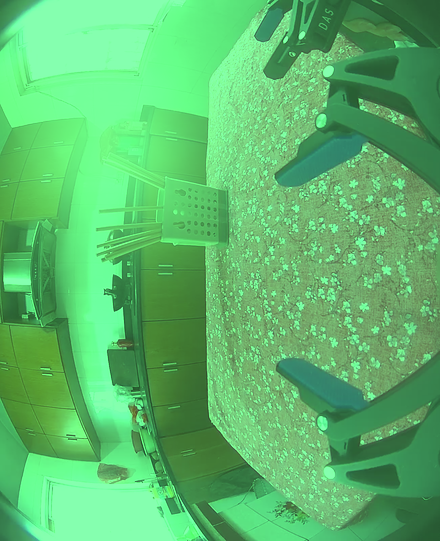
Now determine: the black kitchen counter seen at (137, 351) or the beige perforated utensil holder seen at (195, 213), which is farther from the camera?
black kitchen counter
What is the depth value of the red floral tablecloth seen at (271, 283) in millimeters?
311
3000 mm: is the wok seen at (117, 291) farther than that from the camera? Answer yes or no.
no
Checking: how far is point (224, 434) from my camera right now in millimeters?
423
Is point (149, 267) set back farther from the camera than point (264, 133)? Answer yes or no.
yes
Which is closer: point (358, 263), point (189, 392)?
point (358, 263)
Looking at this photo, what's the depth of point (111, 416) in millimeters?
1702
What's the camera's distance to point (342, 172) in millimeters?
188
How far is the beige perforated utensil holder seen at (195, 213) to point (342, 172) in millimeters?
290
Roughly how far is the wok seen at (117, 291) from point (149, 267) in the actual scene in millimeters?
354
